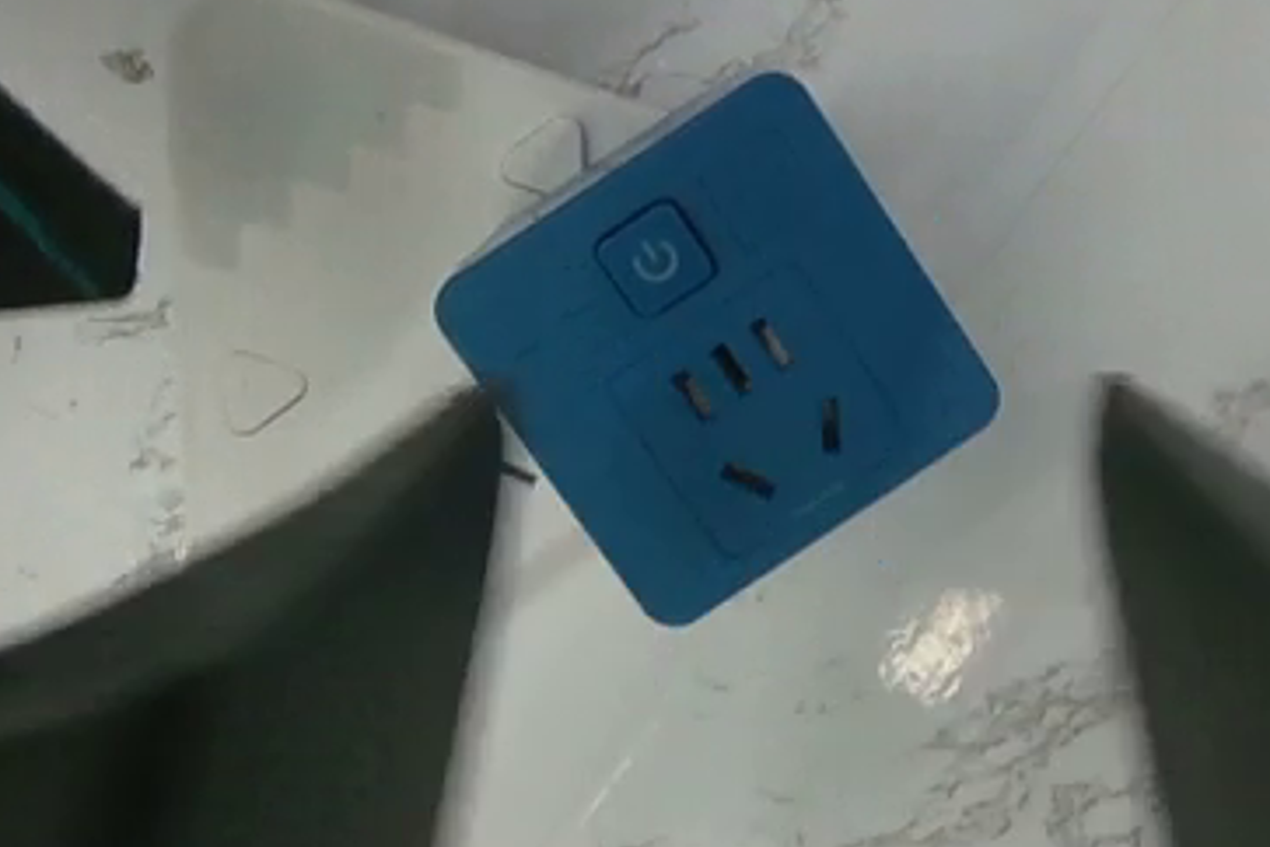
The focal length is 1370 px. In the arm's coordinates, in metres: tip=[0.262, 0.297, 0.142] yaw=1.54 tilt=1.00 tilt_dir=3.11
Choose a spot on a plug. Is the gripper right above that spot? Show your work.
Plug: at (708, 337)
Where the gripper would land: (801, 416)
Error right in the picture ≈ -0.012 m
Error up in the picture ≈ 0.012 m
Picture right, in the arm's axes = (cos(yaw), sin(yaw)) = (cos(1.54), sin(1.54)) = (0.031, 1.000)
Picture up, in the arm's axes = (-sin(yaw), cos(yaw)) = (-1.000, 0.031)
Move = error right × picture right + error up × picture up = -0.012 × (0.031, 1.000) + 0.012 × (-1.000, 0.031) = (-0.012, -0.012) m
Goal = tip + move = (0.262, 0.297) + (-0.012, -0.012) = (0.250, 0.285) m
Distance to move = √((-0.012)² + (-0.012)²) = 0.017 m
Lined up (within 0.02 m)? 0.017 < 0.02, so yes
